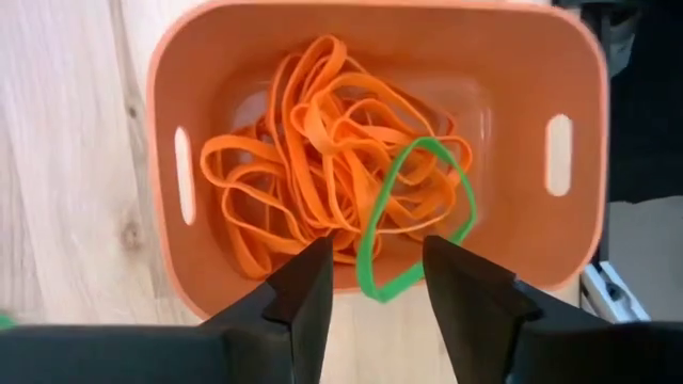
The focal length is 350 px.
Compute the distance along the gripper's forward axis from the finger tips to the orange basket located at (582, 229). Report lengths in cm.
Approximately 2.3cm.
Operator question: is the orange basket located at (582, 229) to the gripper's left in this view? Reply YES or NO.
NO
